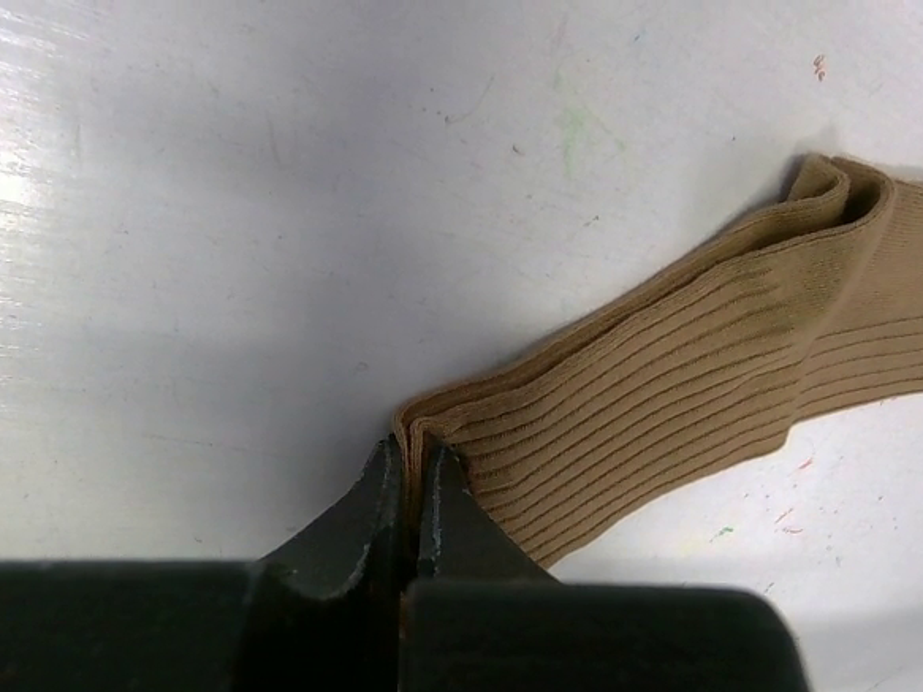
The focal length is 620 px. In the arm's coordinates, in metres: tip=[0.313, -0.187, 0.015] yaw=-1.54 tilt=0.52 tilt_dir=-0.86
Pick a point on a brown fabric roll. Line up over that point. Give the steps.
Brown fabric roll: pixel (814, 309)
Spot straight below the gripper: (413, 442)
Error right in the picture ≈ 0.111 m
Error up in the picture ≈ 0.024 m
Picture right, in the arm's axes = (cos(yaw), sin(yaw)) = (cos(-1.54), sin(-1.54)) = (0.031, -1.000)
Picture up, in the arm's axes = (-sin(yaw), cos(yaw)) = (1.000, 0.031)
Move = error right * picture right + error up * picture up = 0.111 * (0.031, -1.000) + 0.024 * (1.000, 0.031) = (0.027, -0.110) m
New position = tip + move = (0.313, -0.187) + (0.027, -0.110) = (0.340, -0.297) m
Distance to move = sqrt(0.027^2 + (-0.110)^2) = 0.113 m
Lined up before moving (within 0.02 m)? 0.113 >= 0.02, so no
